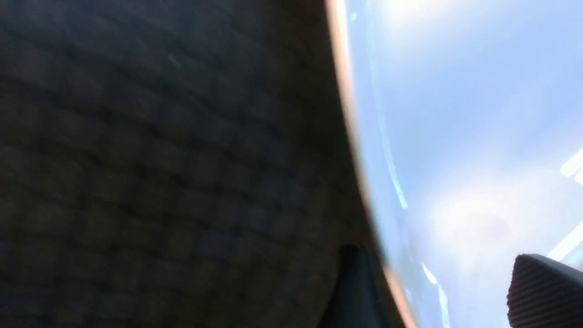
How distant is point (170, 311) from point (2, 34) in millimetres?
81

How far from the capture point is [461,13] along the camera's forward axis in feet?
0.438

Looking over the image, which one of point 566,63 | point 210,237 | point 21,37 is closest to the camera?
point 21,37

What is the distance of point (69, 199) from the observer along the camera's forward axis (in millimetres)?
96

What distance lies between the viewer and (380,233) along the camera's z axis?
0.150 m

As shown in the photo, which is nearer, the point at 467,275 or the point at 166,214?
the point at 166,214

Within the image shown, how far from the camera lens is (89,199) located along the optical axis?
0.323ft

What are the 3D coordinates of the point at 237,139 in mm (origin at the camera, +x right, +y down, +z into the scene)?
(-15, -8, 112)

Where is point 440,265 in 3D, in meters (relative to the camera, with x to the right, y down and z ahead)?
(0.060, 0.039, 0.167)

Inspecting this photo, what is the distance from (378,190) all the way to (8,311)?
11.0cm

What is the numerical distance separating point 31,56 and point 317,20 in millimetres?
69

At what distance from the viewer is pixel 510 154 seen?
0.165 metres

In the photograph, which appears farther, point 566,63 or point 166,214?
point 566,63

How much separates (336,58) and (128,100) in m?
0.058

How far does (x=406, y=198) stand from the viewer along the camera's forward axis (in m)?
0.150

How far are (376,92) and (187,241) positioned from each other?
0.073 meters

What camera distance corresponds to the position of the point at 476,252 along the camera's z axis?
17.4cm

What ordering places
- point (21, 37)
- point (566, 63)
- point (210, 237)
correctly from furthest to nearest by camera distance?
point (566, 63), point (210, 237), point (21, 37)

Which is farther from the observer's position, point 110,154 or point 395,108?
point 395,108

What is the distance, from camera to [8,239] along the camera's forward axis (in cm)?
9.3

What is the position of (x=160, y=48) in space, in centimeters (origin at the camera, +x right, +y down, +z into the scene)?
(-3.1, -2.8, 9.6)

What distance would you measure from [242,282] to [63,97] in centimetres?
7.2

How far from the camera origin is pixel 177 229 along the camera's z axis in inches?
4.38
